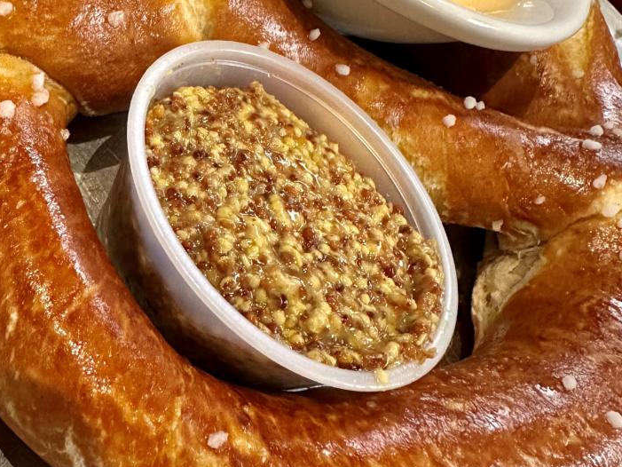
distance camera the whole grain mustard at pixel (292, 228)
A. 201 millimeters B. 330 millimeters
A
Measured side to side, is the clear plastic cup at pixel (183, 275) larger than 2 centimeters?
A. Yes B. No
A
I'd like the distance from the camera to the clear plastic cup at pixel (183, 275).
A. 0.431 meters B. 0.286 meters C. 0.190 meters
C
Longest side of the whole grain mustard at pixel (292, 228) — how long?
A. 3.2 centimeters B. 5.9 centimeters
B
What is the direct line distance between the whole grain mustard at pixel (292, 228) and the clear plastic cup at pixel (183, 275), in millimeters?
21 millimeters
